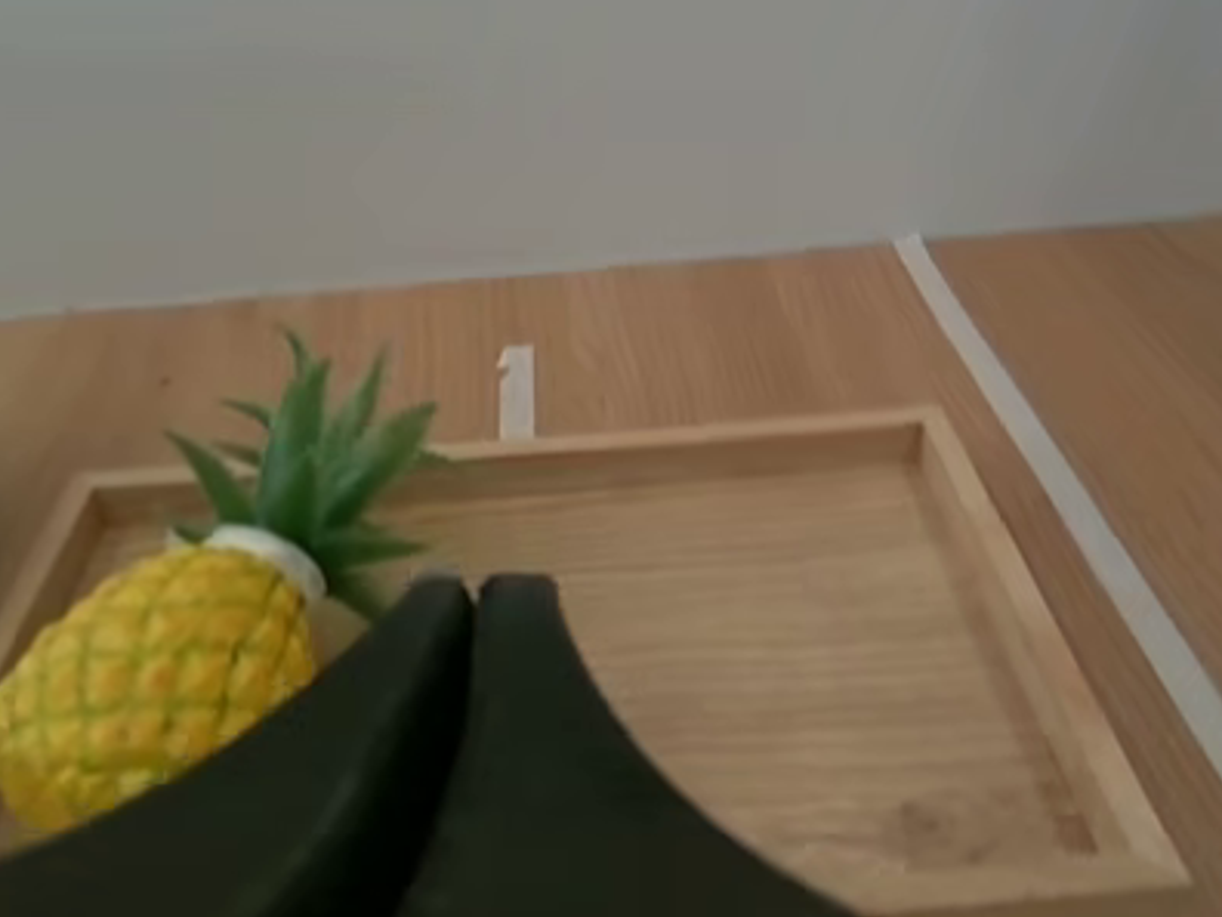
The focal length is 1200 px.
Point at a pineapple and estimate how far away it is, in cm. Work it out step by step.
Position in the image: (186, 646)
Opposite edges: (4, 795), (375, 424)
Apparent span = sqrt((375 - 4)^2 + (795 - 424)^2) = 525 px
Real span: about 11.3 cm
Depth = focal length * real span / apparent span = 1200 * 11.3 / 525 = 25.8 cm
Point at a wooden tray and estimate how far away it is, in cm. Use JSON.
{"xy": [810, 615], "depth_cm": 31.0}
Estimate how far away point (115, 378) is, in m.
0.446
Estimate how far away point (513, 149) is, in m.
0.475
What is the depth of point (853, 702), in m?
0.284
